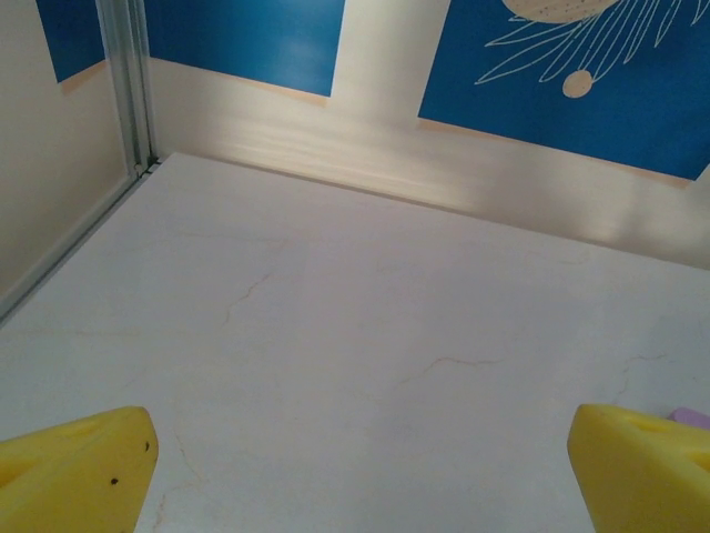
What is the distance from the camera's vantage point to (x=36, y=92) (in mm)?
444

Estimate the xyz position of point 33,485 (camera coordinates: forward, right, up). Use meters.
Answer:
(0.061, -0.046, -0.031)

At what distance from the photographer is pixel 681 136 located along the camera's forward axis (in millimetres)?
590

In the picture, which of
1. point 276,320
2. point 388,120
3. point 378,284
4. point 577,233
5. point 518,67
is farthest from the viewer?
point 577,233

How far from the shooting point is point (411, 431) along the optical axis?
1.262ft

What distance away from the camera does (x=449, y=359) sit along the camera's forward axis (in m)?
0.46

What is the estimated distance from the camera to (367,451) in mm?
363

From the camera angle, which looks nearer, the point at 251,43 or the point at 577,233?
the point at 251,43

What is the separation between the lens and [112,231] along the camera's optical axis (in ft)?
1.65

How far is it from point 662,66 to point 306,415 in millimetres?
593

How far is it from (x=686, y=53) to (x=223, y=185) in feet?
2.02

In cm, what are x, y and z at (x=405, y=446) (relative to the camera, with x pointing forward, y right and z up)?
(37.3, 4.3, -15.5)

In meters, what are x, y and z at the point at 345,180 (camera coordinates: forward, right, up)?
(0.680, -0.016, 0.133)

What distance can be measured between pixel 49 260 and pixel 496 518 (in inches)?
20.21

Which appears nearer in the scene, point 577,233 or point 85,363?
point 85,363

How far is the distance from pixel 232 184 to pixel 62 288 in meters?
0.26

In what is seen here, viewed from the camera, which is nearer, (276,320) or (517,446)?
(517,446)

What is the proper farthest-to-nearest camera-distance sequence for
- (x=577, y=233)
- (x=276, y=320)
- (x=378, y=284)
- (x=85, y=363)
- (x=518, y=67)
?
(x=577, y=233)
(x=518, y=67)
(x=378, y=284)
(x=276, y=320)
(x=85, y=363)

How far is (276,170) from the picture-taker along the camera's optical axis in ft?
2.23

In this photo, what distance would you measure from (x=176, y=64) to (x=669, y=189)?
730mm

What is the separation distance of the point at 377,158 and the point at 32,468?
62.3 centimetres

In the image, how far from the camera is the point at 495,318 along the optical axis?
0.52 m

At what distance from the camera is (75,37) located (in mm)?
486
